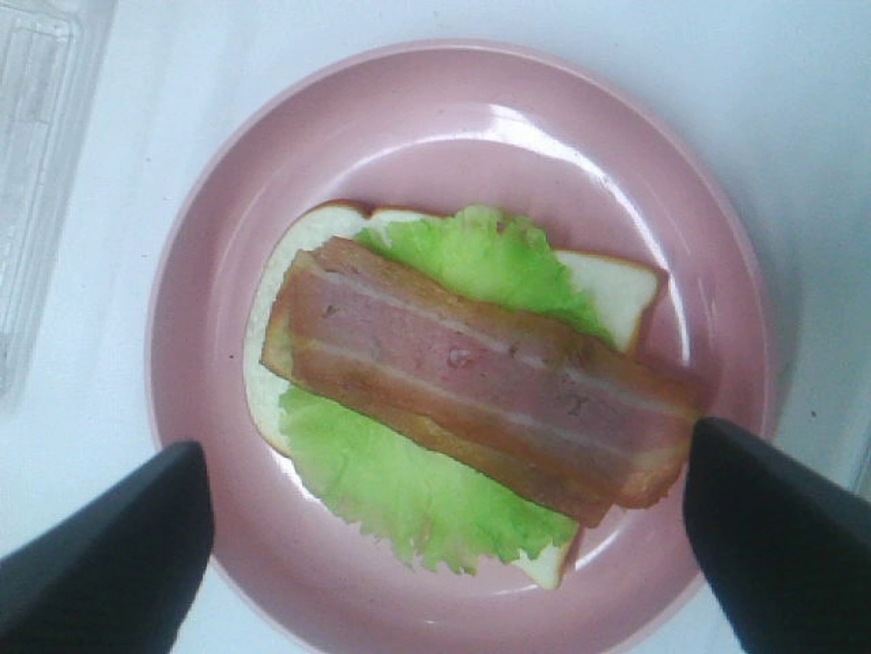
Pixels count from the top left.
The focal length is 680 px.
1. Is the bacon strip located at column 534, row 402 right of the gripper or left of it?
Right.
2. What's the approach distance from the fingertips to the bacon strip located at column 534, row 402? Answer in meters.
Approx. 0.09 meters.
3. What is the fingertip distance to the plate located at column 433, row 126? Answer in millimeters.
Approx. 156 millimeters.
